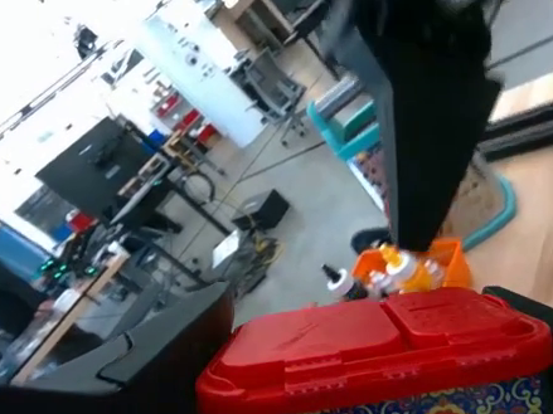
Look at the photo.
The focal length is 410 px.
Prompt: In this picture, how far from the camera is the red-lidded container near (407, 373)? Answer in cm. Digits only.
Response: 6.6

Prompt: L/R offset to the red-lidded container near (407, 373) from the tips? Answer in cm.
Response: right: 0.4

